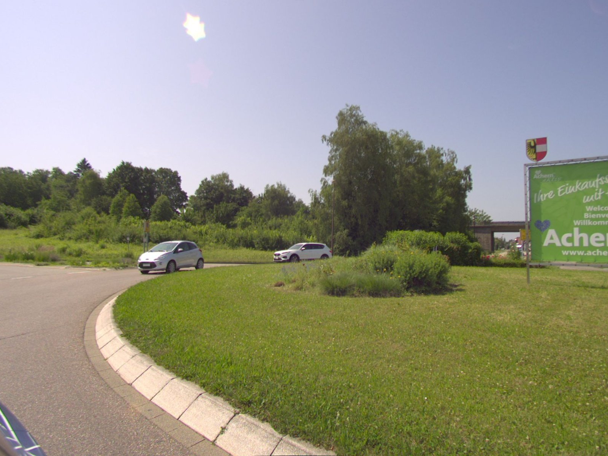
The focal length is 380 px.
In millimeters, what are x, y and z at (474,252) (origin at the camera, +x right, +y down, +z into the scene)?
(8646, 1226, 19302)

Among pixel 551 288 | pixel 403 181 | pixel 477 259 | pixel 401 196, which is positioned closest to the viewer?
pixel 551 288

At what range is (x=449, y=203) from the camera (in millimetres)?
63468

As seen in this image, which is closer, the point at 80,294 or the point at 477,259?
the point at 80,294

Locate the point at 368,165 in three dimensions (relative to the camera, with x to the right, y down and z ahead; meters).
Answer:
(8.08, -7.54, 47.15)

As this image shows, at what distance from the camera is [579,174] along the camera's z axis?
9766 mm

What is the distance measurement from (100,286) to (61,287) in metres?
1.17

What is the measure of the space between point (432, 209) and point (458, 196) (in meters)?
21.8

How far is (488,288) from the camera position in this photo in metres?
9.08

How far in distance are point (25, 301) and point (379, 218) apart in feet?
138

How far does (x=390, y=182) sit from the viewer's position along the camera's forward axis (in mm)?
46997

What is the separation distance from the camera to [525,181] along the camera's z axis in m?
10.3

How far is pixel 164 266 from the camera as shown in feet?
56.5

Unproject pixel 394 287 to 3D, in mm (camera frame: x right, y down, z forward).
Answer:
(1934, 1222, 8086)

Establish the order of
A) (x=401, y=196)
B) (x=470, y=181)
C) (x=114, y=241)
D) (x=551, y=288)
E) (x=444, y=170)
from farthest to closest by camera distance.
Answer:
(x=470, y=181), (x=444, y=170), (x=401, y=196), (x=114, y=241), (x=551, y=288)

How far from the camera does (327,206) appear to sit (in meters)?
49.1

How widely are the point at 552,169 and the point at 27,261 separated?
3126 centimetres

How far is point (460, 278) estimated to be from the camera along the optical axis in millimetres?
11005

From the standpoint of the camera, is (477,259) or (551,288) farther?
(477,259)

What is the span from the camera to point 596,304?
7372mm

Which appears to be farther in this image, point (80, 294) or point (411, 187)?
point (411, 187)

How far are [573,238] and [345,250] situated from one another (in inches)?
1451

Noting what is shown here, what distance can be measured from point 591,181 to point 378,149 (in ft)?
129
